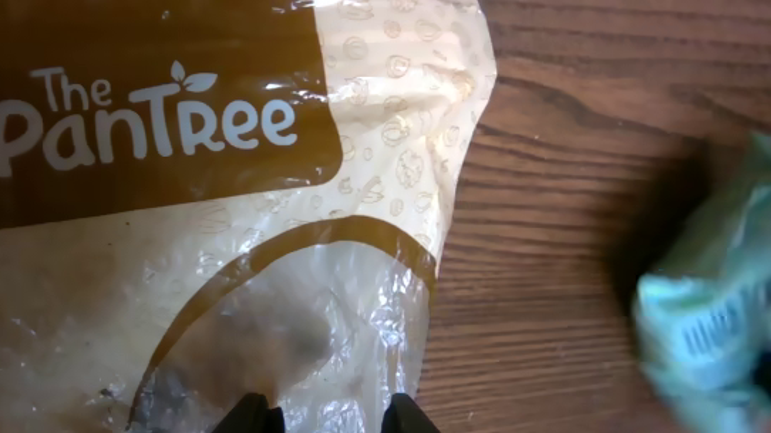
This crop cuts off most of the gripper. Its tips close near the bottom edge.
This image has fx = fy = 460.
Please say if the bread bag at (148,254) is on the left or right of the tool.
A) left
B) right
A
What depth would a depth sensor at the camera report for the bread bag at (148,254)?
A) 0.178 m
B) 0.103 m
B
How far do you have to raise or lower the gripper, in its own frame, to point straight at the bread bag at (148,254)?
A) 0.027 m down
B) 0.027 m up
B
